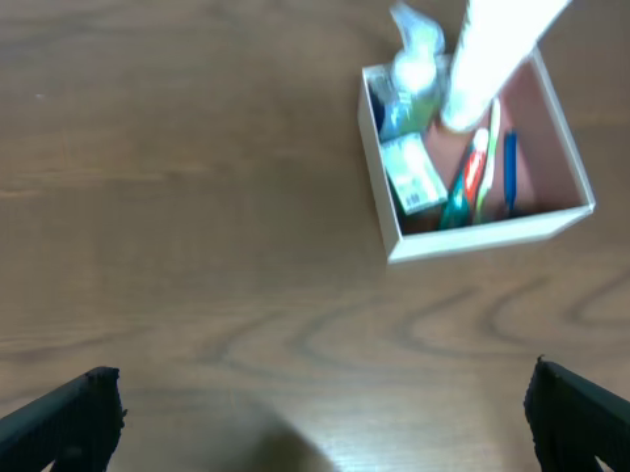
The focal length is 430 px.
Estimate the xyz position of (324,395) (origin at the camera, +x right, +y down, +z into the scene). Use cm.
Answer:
(1.0, 16.8, 44.8)

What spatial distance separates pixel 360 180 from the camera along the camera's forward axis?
0.518 metres

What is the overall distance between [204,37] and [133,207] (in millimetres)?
260

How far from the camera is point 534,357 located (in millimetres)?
452

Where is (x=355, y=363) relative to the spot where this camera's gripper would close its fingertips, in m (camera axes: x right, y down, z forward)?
(0.044, 0.103, 0.361)

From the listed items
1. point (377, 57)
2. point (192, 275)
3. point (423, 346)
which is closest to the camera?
point (423, 346)

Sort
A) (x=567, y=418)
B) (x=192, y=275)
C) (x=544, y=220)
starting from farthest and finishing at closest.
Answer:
(x=192, y=275) > (x=544, y=220) > (x=567, y=418)

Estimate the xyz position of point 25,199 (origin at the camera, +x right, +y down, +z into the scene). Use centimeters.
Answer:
(-36.0, -4.5, 52.6)

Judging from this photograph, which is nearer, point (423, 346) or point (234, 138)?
point (423, 346)

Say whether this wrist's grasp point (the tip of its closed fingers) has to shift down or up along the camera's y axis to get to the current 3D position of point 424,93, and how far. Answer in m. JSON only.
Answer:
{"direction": "up", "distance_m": 0.175}

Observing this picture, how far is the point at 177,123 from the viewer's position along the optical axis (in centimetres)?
55.0

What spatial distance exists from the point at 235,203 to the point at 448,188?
25.5cm

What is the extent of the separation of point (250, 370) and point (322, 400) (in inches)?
3.28

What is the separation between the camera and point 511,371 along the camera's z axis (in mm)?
448

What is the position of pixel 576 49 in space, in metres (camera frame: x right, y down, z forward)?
(0.348, -0.249, 0.560)

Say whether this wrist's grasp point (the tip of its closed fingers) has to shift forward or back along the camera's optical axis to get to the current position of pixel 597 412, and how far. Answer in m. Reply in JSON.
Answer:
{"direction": "back", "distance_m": 0.022}

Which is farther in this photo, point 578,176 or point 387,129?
point 387,129

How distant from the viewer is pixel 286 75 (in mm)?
565

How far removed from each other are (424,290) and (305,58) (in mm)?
342

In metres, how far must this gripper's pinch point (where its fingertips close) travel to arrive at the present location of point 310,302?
0.384

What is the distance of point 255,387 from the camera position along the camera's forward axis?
453mm

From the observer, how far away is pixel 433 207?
499mm

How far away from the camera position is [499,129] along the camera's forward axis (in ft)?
1.734

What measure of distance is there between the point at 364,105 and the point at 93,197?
345 millimetres

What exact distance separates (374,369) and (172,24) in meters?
0.533

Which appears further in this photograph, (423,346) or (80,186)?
(80,186)

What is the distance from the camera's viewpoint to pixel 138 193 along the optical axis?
1.717 feet
